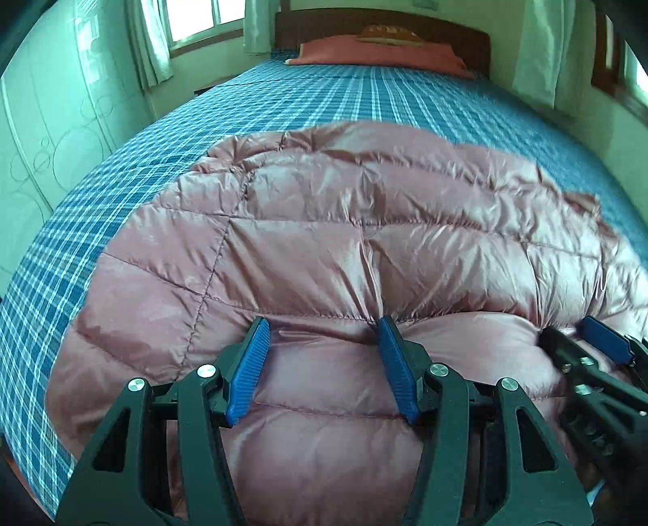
Operator: Checking: how far is point (323, 444) from the plaid bed located at (344, 97)? Tell me briefly.
Robot: roughly 582 millimeters
Operator: Checking: how far is point (208, 284) from point (292, 457)? Tell me briefly.
Robot: roughly 99 millimeters
Operator: Checking: how far is point (309, 115) from point (509, 385)? Tell me briefly.
Robot: roughly 452 millimeters
Operator: Checking: how far is point (180, 81) from point (400, 438)? Tell me briefly.
Robot: roughly 2493 millimeters
Operator: how much further is the plaid bed located at (344, 97) than point (509, 385) from the cam
Tell me briefly.
Robot: 404 millimeters more distance.
Operator: Which one is less deep in the scene, point (309, 115) or point (292, 457)? Answer in a sentence.
Robot: Point (292, 457) is closest.
